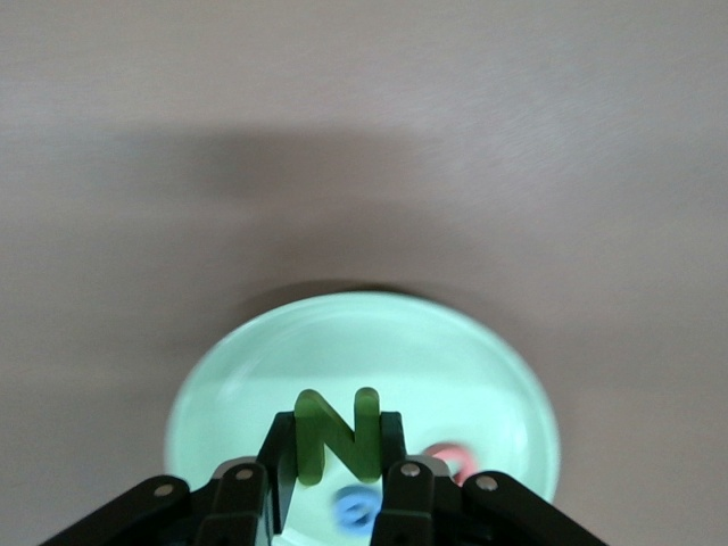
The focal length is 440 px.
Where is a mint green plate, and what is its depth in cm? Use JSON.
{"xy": [461, 387], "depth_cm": 23.3}
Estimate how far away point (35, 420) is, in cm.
25.0
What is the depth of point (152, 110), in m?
0.203
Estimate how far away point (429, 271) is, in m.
0.221
